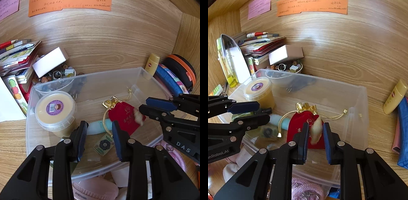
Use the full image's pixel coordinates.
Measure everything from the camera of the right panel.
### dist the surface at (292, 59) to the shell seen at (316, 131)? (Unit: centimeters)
About 19.5 cm

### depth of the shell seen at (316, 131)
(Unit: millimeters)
About 120 mm

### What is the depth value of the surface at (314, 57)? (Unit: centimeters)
About 25.1 cm

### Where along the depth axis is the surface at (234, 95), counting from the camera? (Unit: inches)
About 6.4 in

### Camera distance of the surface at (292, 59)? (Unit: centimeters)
About 23.4 cm

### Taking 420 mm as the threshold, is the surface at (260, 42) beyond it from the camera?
No

